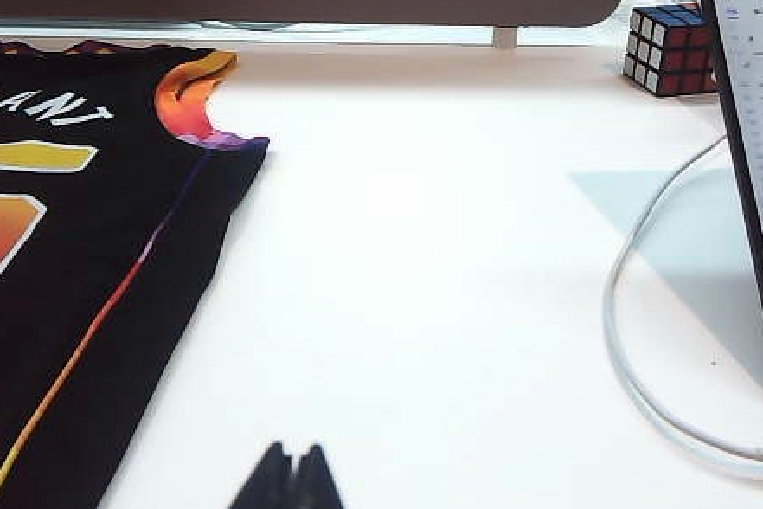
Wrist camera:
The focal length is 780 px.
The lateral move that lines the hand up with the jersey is 20.7 centimeters to the left.
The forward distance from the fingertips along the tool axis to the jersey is 32.1 centimeters.
